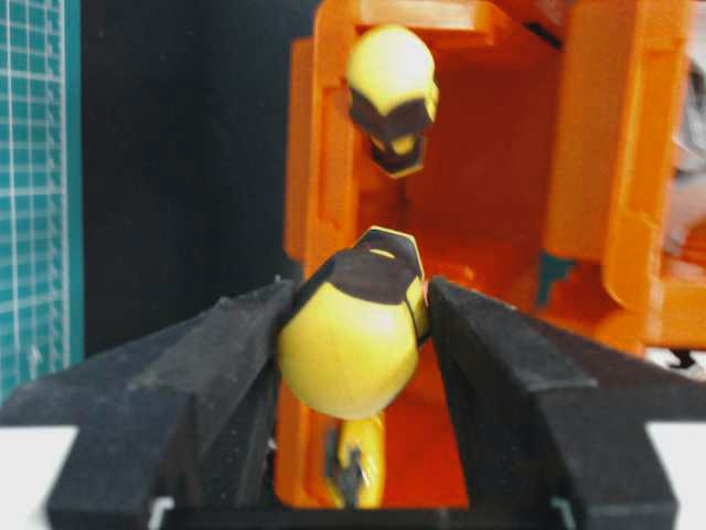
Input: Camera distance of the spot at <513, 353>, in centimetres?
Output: Its depth is about 10 centimetres.
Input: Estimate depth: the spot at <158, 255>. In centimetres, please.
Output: Estimated at 39 centimetres.
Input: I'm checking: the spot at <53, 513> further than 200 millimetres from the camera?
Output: no
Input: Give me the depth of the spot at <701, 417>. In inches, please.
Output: 3 inches from the camera.
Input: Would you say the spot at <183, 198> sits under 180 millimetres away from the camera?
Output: no
